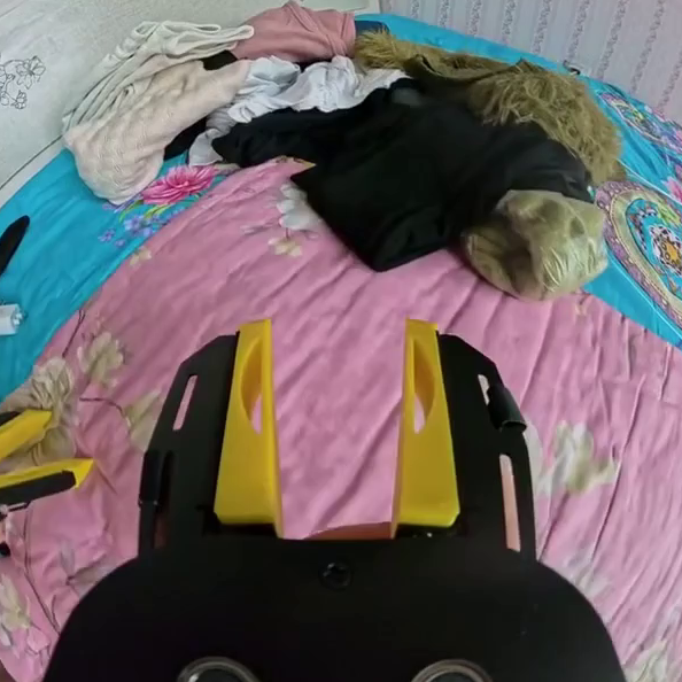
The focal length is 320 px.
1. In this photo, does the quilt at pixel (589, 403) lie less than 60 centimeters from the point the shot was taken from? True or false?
True.
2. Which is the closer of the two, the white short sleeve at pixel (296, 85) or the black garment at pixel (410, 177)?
black garment
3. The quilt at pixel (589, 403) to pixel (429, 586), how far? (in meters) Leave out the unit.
0.313
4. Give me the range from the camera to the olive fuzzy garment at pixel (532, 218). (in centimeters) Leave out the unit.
25.2
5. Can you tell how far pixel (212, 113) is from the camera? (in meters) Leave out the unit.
0.422
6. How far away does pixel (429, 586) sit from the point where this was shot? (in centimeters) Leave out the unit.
4.4
